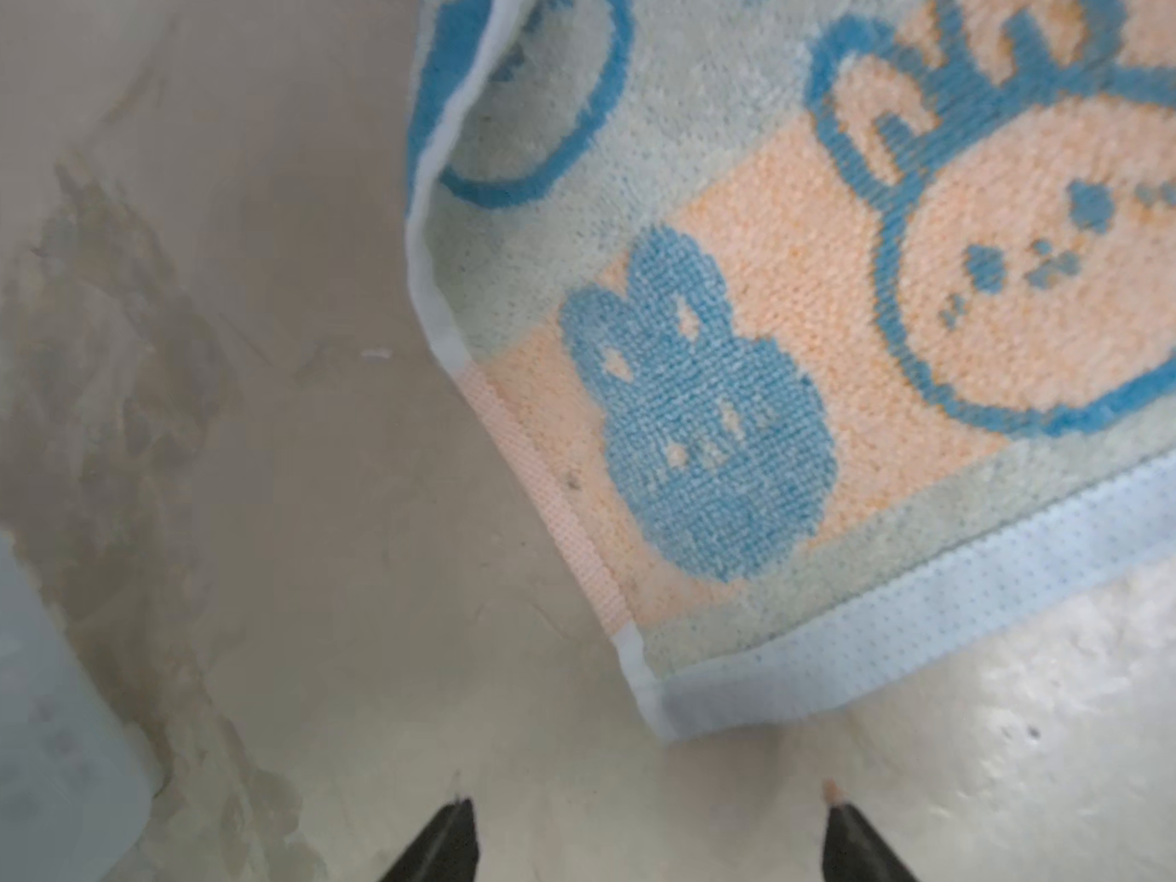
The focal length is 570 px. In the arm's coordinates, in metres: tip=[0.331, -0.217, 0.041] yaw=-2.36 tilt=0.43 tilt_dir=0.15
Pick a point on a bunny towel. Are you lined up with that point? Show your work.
Bunny towel: at (929, 279)
Where the gripper would land: (689, 687)
Gap right in the picture: about 0.039 m
Gap up in the picture: about 0.076 m
Picture right, in the arm's axes = (cos(yaw), sin(yaw)) = (cos(-2.36), sin(-2.36)) = (-0.710, -0.704)
Picture up, in the arm's axes = (-sin(yaw), cos(yaw)) = (0.704, -0.710)
Move = gap right * picture right + gap up * picture up = 0.039 * (-0.710, -0.704) + 0.076 * (0.704, -0.710) = (0.026, -0.081) m
New position = tip + move = (0.331, -0.217) + (0.026, -0.081) = (0.357, -0.298) m
Length of the move = sqrt(0.026^2 + (-0.081)^2) = 0.085 m
Lined up (within 0.02 m)? 0.085 >= 0.02, so no
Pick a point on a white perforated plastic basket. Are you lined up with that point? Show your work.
White perforated plastic basket: at (3, 769)
Where the gripper would land: (689, 687)
Gap right in the picture: about -0.167 m
Gap up in the picture: about -0.035 m
Picture right, in the arm's axes = (cos(yaw), sin(yaw)) = (cos(-2.36), sin(-2.36)) = (-0.710, -0.704)
Picture up, in the arm's axes = (-sin(yaw), cos(yaw)) = (0.704, -0.710)
Move = gap right * picture right + gap up * picture up = -0.167 * (-0.710, -0.704) + (-0.035) * (0.704, -0.710) = (0.094, 0.142) m
New position = tip + move = (0.331, -0.217) + (0.094, 0.142) = (0.425, -0.075) m
Length of the move = sqrt(0.094^2 + 0.142^2) = 0.170 m
Lined up (within 0.02 m)? 0.170 >= 0.02, so no
